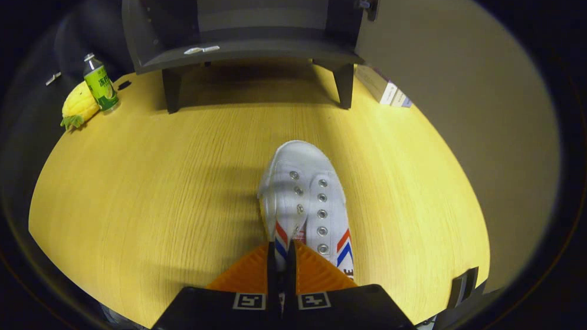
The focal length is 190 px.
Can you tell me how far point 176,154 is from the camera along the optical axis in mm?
241

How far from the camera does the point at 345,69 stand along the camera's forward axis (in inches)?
11.03

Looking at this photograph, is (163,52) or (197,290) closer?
(197,290)

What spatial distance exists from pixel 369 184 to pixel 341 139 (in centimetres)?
9.0

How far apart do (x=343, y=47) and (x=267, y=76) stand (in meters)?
0.197

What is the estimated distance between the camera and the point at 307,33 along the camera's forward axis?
0.311m

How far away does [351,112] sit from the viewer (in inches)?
13.12

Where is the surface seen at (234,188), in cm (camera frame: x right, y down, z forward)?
(-6.9, 3.2, 21.8)

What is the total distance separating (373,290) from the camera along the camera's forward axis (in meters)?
0.065

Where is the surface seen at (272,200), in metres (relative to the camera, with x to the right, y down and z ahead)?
(-0.018, 0.035, 0.162)

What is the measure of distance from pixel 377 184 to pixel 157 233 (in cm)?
28.5

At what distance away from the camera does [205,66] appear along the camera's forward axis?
42.3 centimetres

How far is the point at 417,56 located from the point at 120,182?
0.415m

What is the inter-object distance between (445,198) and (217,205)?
12.93 inches

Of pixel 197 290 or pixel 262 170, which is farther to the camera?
pixel 262 170

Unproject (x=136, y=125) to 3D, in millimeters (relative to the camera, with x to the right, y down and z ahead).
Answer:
(-299, -88, 273)

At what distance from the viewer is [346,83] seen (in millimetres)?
306

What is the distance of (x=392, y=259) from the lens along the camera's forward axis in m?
0.176

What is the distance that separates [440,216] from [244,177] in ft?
0.931

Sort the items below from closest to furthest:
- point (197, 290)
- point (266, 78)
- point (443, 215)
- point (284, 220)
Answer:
1. point (197, 290)
2. point (284, 220)
3. point (443, 215)
4. point (266, 78)

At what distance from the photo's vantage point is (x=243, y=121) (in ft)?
0.955

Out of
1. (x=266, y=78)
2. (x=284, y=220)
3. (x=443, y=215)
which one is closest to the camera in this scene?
(x=284, y=220)

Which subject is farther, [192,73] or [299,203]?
[192,73]
